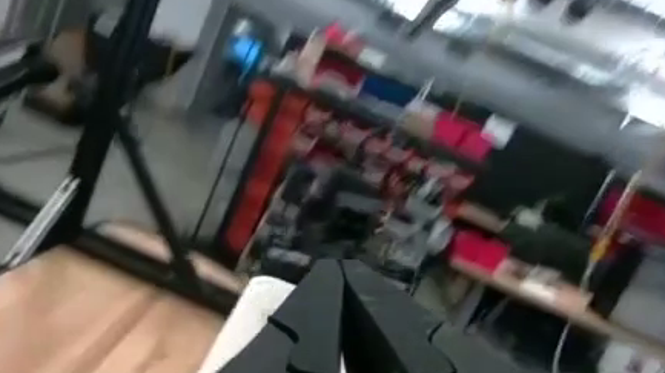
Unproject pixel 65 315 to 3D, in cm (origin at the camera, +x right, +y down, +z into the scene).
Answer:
(-33.2, 16.0, 58.3)

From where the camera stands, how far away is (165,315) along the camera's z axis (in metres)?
0.679

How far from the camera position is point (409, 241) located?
2.370 meters

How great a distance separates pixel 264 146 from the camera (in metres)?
2.662

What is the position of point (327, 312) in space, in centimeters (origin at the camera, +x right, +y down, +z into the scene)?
(-0.1, 2.0, 7.7)

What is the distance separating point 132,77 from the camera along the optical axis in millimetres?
740

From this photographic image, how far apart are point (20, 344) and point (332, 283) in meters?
0.556

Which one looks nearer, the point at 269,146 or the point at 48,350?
the point at 48,350

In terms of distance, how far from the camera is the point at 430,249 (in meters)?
2.371

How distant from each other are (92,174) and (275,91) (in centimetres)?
195.2

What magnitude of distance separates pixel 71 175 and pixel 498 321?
2.803 metres

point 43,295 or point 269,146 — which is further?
point 269,146

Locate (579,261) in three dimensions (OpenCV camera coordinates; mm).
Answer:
(1385, 426, 2914)

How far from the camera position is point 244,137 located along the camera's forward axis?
2768 mm

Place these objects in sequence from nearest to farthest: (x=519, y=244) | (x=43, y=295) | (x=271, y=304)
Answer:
(x=271, y=304) → (x=43, y=295) → (x=519, y=244)

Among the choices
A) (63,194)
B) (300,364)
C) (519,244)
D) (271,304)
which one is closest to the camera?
(300,364)

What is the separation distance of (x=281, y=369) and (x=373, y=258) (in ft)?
1.737

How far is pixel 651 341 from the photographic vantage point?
2.466 metres

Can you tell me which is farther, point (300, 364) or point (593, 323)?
point (593, 323)

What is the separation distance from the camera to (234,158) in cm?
280.0

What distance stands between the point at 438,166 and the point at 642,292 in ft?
3.771

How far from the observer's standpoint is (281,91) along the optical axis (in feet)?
8.547

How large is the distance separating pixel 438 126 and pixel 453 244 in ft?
1.935
